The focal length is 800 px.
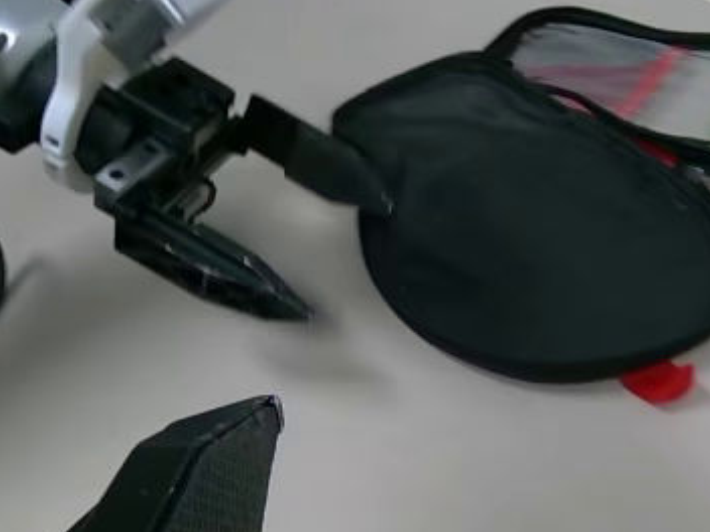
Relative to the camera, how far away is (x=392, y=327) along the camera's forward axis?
0.35 m

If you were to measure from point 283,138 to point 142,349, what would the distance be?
0.11m

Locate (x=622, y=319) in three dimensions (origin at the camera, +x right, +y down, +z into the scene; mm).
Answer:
(116, 23, 329)

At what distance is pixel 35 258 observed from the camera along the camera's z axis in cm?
41.5

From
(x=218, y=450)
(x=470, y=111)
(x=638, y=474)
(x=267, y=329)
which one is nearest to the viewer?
(x=218, y=450)

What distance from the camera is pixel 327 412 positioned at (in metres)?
0.32

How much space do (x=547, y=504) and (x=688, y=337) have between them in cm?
10.0

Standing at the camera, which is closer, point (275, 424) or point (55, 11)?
point (275, 424)

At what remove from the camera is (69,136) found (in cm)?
31.4

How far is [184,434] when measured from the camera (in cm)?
8.6

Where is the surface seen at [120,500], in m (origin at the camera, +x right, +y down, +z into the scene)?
(-0.021, 0.022, 0.074)

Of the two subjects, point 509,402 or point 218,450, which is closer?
point 218,450

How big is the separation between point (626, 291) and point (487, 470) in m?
0.11

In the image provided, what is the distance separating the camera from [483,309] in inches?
13.46

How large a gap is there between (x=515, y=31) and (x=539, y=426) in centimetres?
33.8

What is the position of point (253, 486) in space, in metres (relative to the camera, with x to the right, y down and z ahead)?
(-0.012, 0.026, 0.093)

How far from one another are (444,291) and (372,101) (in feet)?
0.60

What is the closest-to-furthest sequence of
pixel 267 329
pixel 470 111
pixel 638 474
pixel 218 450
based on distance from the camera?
pixel 218 450
pixel 638 474
pixel 267 329
pixel 470 111

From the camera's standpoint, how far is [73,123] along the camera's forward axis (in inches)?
12.28

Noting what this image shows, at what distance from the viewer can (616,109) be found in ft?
1.55

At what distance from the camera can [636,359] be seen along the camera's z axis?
1.019ft

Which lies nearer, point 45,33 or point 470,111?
point 45,33

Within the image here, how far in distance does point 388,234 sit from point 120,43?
14.9 centimetres
